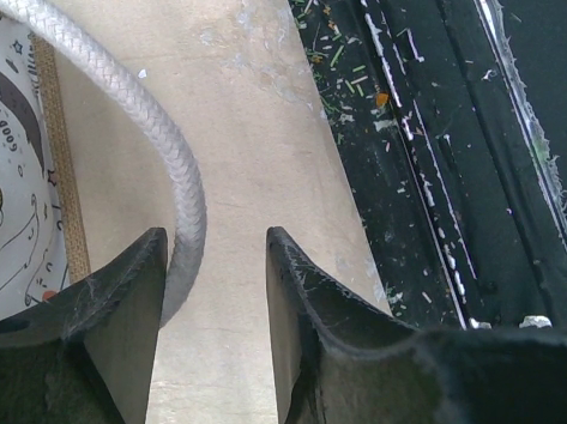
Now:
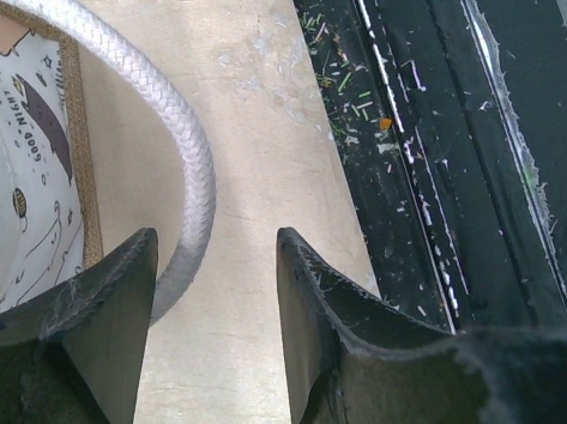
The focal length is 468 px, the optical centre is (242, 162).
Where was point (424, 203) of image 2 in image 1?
[426, 182]
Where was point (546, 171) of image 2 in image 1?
[557, 143]
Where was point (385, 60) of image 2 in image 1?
[379, 30]
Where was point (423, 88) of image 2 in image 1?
[421, 58]
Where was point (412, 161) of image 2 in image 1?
[412, 137]
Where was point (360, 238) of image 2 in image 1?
[358, 223]
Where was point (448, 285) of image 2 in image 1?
[454, 270]
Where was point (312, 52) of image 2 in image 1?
[301, 25]
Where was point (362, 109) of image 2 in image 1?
[357, 84]
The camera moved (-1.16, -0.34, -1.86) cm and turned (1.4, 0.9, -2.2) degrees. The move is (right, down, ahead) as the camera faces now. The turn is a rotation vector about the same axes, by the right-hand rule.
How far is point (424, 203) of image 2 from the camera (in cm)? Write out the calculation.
Match in image 1: (426, 182)
Lens distortion: small
Without the rotation = (426, 182) rotated by (-1.4, -0.9, 2.2) degrees = (417, 200)
Parallax in x = 417 - 424 = -7 px, too small to triangulate
Estimated depth: about 27.8 cm
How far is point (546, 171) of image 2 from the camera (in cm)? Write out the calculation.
Match in image 1: (557, 143)
Lens distortion: small
Without the rotation = (557, 143) rotated by (-1.4, -0.9, 2.2) degrees = (547, 166)
Parallax in y = 166 - 171 = -5 px, too small to triangulate
Estimated depth: about 26.9 cm
